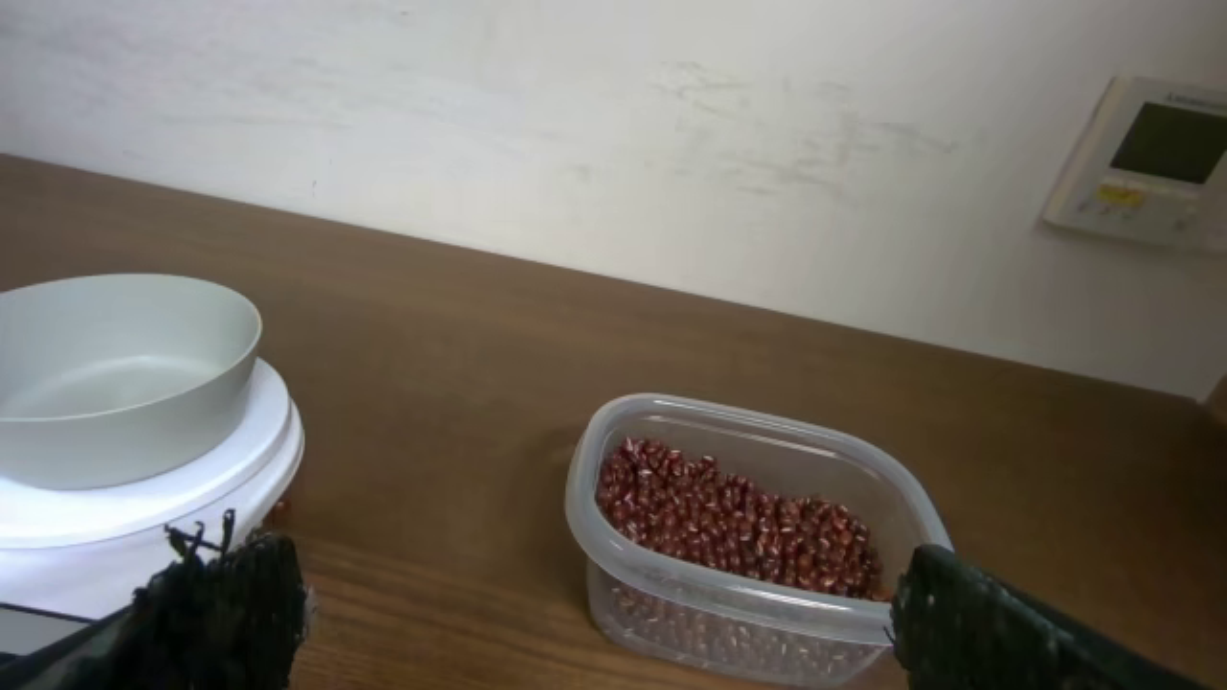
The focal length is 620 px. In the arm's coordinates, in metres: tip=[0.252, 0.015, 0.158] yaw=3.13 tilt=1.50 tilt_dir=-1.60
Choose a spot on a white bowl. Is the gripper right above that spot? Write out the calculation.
White bowl: pixel (125, 345)
Going straight down, the gripper lands: below the image
Error right in the image ~ -0.231 m
Error up in the image ~ 0.205 m
Image right, in the arm's axes = (cos(yaw), sin(yaw)) = (cos(3.13), sin(3.13)) = (-1.000, 0.012)
Image up, in the arm's axes = (-sin(yaw), cos(yaw)) = (-0.012, -1.000)
Move = error right * image right + error up * image up = -0.231 * (-1.000, 0.012) + 0.205 * (-0.012, -1.000) = (0.229, -0.208) m
New position = tip + move = (0.252, 0.015) + (0.229, -0.208) = (0.481, -0.193) m
Distance to move = sqrt(0.229**2 + (-0.208)**2) = 0.309 m
Lined up (within 0.02 m)? 0.309 >= 0.02, so no
